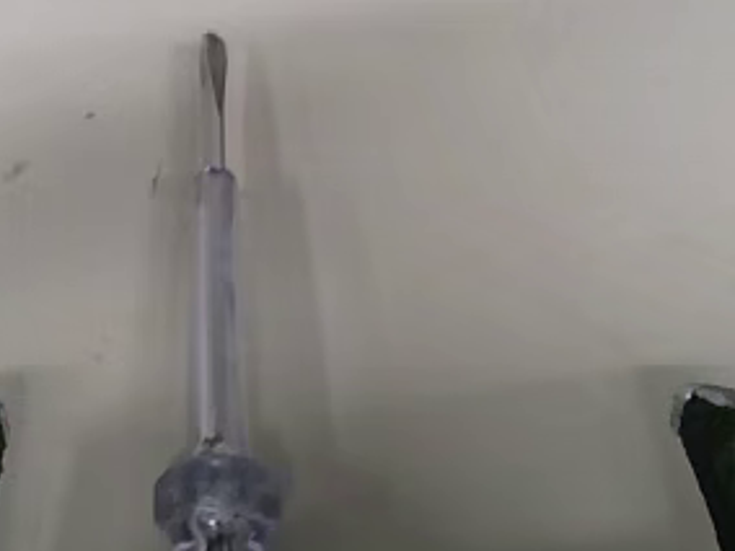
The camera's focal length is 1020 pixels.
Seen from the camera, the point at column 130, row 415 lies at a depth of 10.4 centimetres.
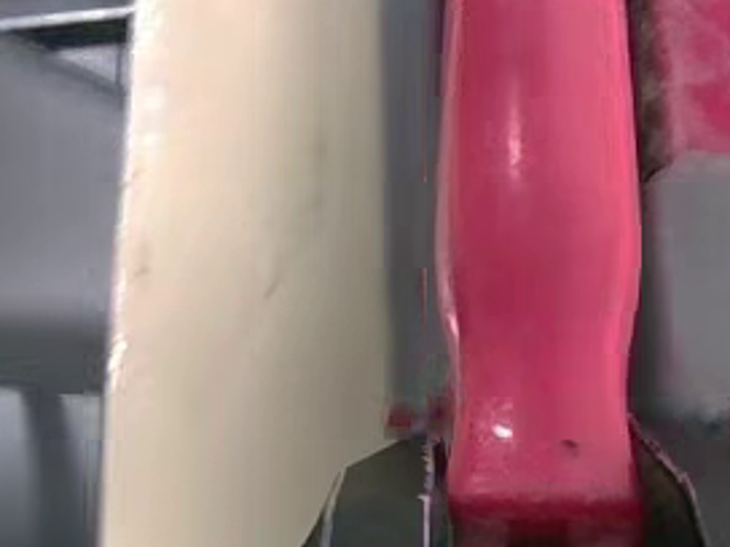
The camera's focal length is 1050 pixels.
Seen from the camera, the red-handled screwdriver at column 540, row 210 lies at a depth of 10.3 centimetres.
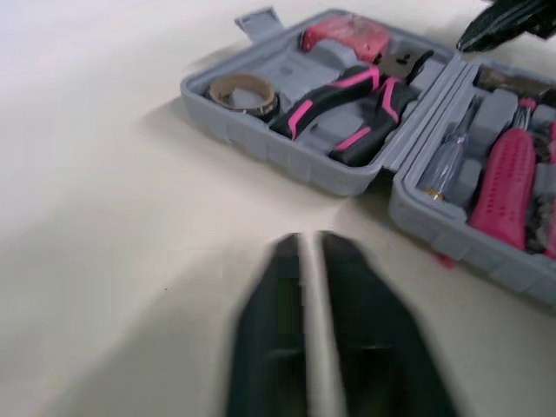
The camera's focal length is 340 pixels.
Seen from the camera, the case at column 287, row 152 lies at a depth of 15.7 centimetres.
